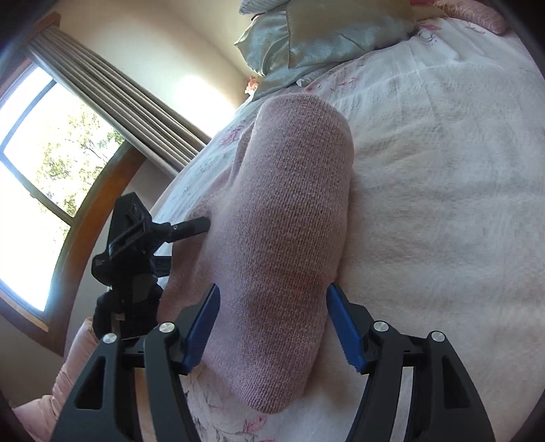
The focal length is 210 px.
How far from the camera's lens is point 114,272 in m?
0.19

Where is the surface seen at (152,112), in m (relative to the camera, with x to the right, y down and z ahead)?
(-0.736, -0.729, 0.966)

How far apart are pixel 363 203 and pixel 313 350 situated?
0.12 m

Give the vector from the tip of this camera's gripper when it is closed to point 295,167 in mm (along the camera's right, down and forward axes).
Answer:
(14, -79, 3)

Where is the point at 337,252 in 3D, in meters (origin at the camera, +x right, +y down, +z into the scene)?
(0.042, 0.013, 0.131)

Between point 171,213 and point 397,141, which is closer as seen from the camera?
point 397,141

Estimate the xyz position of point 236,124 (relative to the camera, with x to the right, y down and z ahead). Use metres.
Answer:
(-0.117, -0.343, 0.602)

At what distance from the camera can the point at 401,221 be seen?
5.10 inches

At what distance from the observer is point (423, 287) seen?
0.10m

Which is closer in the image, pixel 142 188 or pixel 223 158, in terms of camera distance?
pixel 223 158

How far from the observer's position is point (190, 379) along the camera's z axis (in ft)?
0.59

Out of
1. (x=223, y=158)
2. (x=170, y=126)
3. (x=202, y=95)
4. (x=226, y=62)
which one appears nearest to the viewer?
(x=223, y=158)

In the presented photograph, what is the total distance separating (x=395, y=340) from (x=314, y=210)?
0.09 m

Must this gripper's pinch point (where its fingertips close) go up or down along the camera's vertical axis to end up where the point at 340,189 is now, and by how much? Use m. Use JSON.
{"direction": "up", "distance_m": 0.066}

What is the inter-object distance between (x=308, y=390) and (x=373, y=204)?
14.8 cm

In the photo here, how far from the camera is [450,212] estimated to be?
10.3 cm

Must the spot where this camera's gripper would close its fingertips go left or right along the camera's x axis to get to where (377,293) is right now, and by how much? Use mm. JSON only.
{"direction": "right", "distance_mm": 66}

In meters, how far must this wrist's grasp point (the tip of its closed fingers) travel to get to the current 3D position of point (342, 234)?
0.06

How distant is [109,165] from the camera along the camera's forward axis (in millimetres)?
943

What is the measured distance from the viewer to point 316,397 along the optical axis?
104 millimetres

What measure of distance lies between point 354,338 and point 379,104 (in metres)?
0.27

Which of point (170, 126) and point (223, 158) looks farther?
point (170, 126)

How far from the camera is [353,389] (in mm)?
93

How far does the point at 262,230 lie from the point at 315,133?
0.08m

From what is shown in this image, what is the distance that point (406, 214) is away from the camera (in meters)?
0.13

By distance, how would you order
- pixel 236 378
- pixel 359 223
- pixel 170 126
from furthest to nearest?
pixel 170 126 → pixel 359 223 → pixel 236 378

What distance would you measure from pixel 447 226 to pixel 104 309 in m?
0.35
